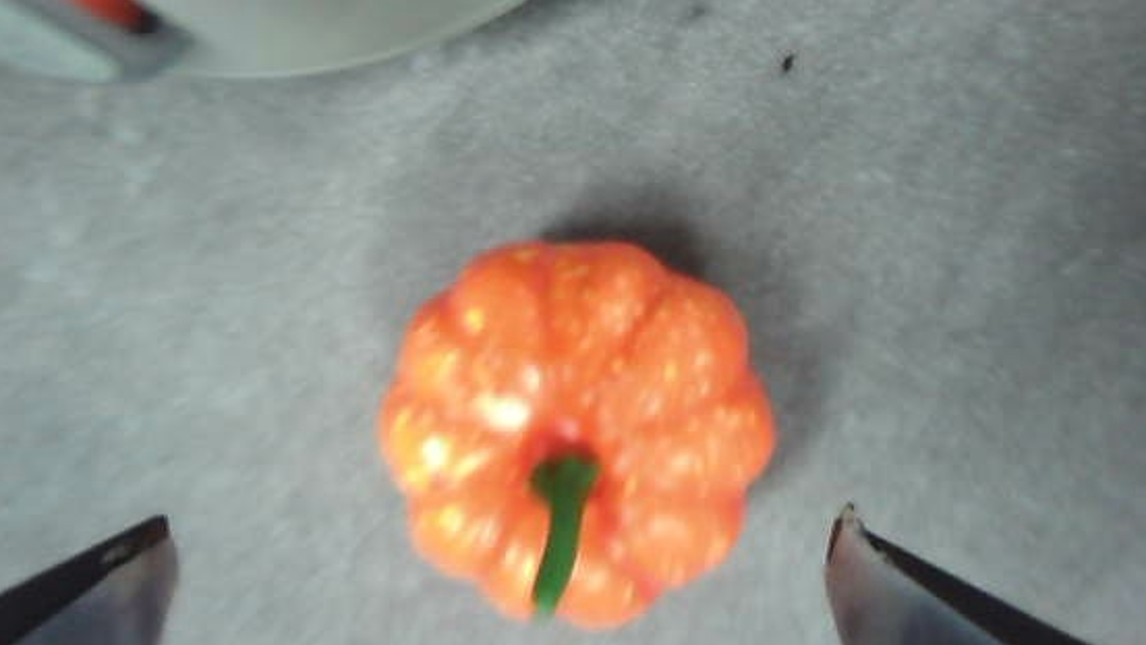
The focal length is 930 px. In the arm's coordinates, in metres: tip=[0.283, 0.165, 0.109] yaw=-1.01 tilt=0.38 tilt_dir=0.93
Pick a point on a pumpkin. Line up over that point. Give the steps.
Pumpkin: at (577, 434)
Going straight down, the gripper lands at: (537, 492)
Offset right in the picture ≈ 0.008 m
Offset up in the picture ≈ 0.011 m
Picture right, in the arm's axes = (cos(yaw), sin(yaw)) = (cos(-1.01), sin(-1.01)) = (0.532, -0.847)
Picture up, in the arm's axes = (-sin(yaw), cos(yaw)) = (0.847, 0.532)
Move = offset right × picture right + offset up × picture up = 0.008 × (0.532, -0.847) + 0.011 × (0.847, 0.532) = (0.014, -0.001) m
Target = tip + move = (0.283, 0.165) + (0.014, -0.001) = (0.297, 0.164) m
Length of the move = √(0.014² + (-0.001)²) = 0.014 m
Lined up to begin with (within 0.02 m)? 0.014 < 0.02, so yes
